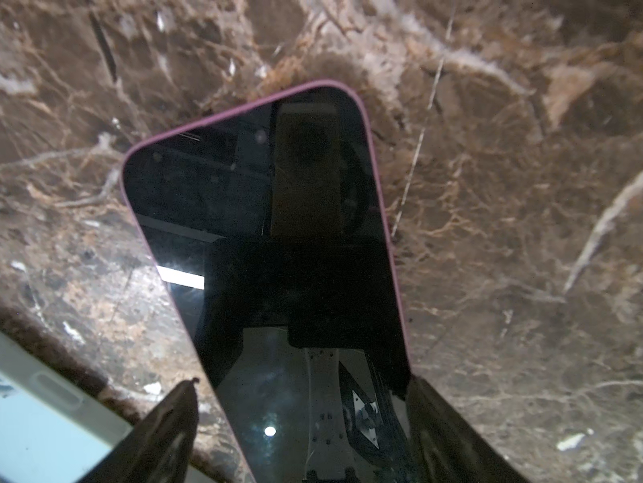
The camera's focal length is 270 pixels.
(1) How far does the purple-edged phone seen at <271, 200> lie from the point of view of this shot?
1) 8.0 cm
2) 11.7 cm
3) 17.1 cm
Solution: 1) 8.0 cm
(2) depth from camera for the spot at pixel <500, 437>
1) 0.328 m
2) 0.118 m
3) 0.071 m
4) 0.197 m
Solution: 2) 0.118 m
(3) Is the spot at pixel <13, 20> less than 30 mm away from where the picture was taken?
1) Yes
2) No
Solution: 2) No
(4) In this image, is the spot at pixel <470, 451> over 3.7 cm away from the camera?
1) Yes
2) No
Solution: 1) Yes
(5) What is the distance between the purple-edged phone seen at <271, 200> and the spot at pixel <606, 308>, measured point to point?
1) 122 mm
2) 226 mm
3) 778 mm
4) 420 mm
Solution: 1) 122 mm
